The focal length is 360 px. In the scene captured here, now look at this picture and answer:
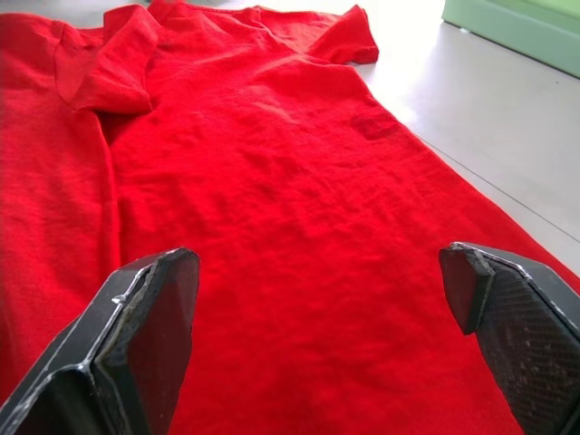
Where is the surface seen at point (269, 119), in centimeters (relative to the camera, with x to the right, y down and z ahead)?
(-1.5, -6.8, 25.1)

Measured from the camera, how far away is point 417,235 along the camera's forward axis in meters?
0.190

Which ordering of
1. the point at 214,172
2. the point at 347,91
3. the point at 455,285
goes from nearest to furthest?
1. the point at 455,285
2. the point at 214,172
3. the point at 347,91

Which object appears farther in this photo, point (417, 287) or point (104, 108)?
point (104, 108)

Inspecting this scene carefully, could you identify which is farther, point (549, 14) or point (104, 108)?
point (549, 14)

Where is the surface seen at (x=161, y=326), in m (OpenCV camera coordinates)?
(-0.025, 0.022, 0.068)

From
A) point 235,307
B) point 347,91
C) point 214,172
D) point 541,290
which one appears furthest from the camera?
point 347,91

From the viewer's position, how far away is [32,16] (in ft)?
0.978

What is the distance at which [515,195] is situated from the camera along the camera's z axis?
219 mm

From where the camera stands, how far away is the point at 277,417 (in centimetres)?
13.1

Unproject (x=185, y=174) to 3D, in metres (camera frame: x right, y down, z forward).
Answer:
(-0.063, -0.024, 0.211)

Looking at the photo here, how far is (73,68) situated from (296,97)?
17.2 cm

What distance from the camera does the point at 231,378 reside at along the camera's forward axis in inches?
5.49

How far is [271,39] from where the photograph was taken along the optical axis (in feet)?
1.066

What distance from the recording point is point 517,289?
70mm

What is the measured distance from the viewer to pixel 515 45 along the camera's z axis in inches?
13.51

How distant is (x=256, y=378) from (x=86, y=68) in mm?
258

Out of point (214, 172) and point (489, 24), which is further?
point (489, 24)

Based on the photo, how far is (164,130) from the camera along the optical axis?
23.7 cm

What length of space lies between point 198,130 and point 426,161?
15.2 cm

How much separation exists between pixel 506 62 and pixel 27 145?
0.400m

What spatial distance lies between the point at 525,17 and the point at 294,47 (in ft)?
0.716

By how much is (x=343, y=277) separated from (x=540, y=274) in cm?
10.7
